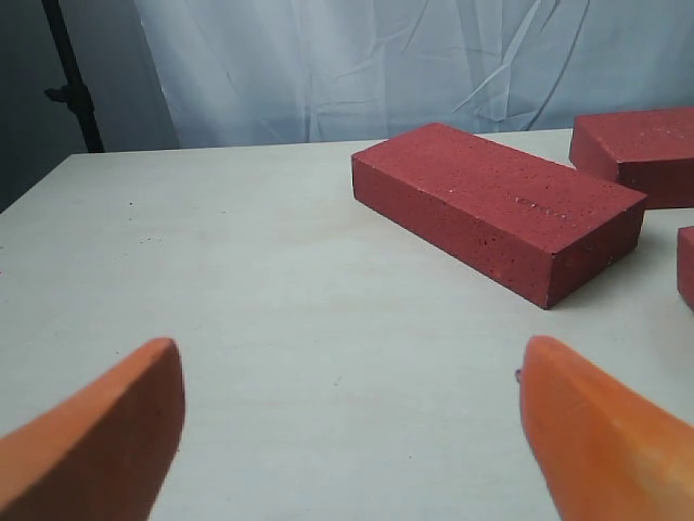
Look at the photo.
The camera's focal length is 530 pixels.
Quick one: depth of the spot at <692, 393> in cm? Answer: about 33.1 cm
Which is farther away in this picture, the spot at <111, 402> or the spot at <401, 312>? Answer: the spot at <401, 312>
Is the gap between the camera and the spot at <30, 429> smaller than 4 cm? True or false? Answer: false
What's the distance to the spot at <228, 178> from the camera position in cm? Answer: about 65.7 cm
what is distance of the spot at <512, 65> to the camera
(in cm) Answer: about 73.8 cm
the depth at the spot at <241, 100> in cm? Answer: about 79.7 cm
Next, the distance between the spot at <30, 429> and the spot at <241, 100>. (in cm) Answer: about 76.0 cm
